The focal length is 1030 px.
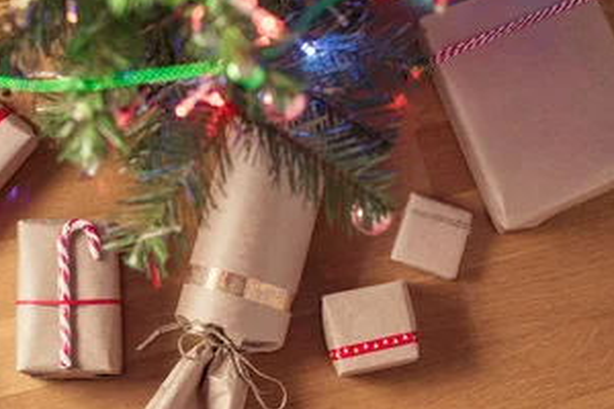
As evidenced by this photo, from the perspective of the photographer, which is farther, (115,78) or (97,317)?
(97,317)

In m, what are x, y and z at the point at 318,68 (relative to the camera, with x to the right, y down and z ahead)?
(0.01, -0.12, 0.95)

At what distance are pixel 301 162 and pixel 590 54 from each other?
53cm

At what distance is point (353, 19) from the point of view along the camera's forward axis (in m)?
1.07

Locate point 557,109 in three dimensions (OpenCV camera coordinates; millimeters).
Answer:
(298, -115, 1273)

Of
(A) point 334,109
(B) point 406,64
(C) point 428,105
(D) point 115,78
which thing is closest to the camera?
(D) point 115,78

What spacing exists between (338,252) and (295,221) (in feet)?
0.44

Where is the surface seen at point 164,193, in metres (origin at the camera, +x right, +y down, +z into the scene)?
(-0.12, -0.01, 0.88)

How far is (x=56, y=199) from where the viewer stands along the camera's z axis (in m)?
1.31

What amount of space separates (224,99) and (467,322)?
59 cm

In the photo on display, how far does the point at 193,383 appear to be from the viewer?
1.25 metres

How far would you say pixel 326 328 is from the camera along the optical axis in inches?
51.3

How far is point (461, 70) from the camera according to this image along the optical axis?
4.15ft

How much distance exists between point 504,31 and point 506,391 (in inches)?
17.9

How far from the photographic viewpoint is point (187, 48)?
88 cm

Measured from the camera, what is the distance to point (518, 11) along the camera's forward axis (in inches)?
49.7

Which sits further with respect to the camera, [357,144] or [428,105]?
[428,105]

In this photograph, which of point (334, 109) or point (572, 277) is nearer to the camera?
point (334, 109)

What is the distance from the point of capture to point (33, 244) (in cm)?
123

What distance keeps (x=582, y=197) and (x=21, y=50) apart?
29.3 inches

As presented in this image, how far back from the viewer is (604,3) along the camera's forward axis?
55.3 inches

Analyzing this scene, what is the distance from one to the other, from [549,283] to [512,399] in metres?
0.16

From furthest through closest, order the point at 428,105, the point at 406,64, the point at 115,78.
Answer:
the point at 428,105, the point at 406,64, the point at 115,78
